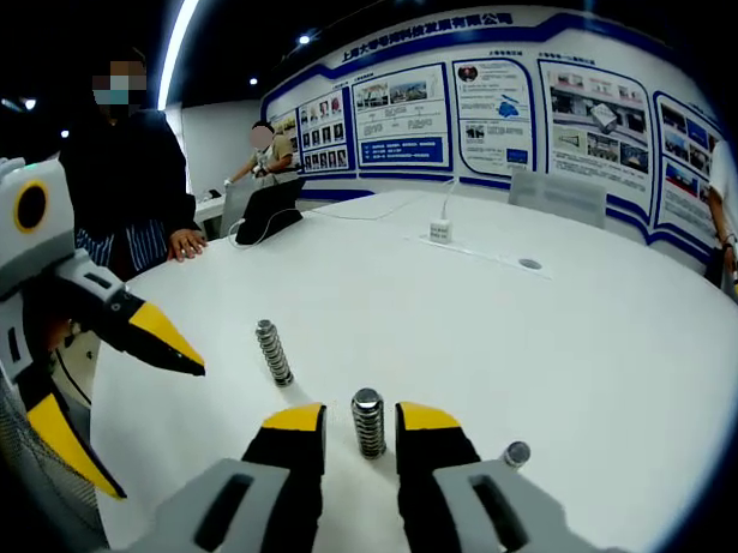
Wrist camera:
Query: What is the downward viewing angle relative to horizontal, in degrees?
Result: 26
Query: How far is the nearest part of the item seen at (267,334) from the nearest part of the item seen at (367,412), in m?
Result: 0.081
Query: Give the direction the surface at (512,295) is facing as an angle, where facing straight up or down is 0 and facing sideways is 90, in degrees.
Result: 0
